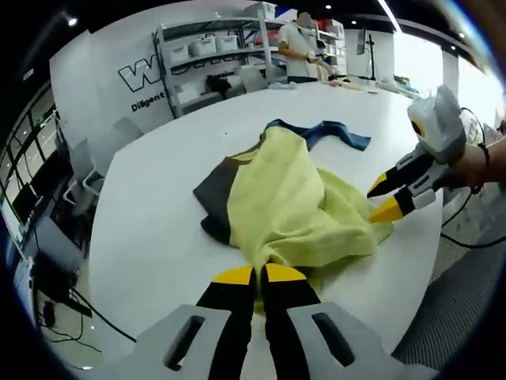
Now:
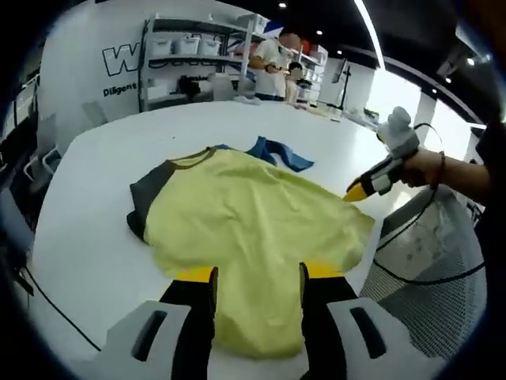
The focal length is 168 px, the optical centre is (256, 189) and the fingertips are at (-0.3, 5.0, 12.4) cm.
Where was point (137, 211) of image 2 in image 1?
[212, 215]
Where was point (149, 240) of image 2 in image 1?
[238, 243]
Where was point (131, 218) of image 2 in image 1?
[207, 223]
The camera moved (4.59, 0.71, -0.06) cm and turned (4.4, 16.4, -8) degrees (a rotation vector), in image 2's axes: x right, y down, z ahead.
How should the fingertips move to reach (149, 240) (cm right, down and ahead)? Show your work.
Same point in image 1: (238, 243)
Lens distortion: too large to triangulate
Depth by eye ~ 18.3 cm
Right of the camera ~ -14.2 cm
Down from the camera ~ 6.7 cm
Offset = (right, down, depth) - fingertips = (-14.2, 6.7, 18.3) - (-0.3, 5.0, 12.4) = (-13.9, 1.7, 5.9) cm
Would closing now pinch that exact spot? no
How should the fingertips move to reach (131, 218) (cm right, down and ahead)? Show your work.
Same point in image 1: (207, 223)
Lens distortion: too large to triangulate
Depth by eye ~ 20.1 cm
Right of the camera ~ -19.0 cm
Down from the camera ~ 4.3 cm
Offset = (right, down, depth) - fingertips = (-19.0, 4.3, 20.1) - (-0.3, 5.0, 12.4) = (-18.7, -0.7, 7.7) cm
Would closing now pinch that exact spot? no
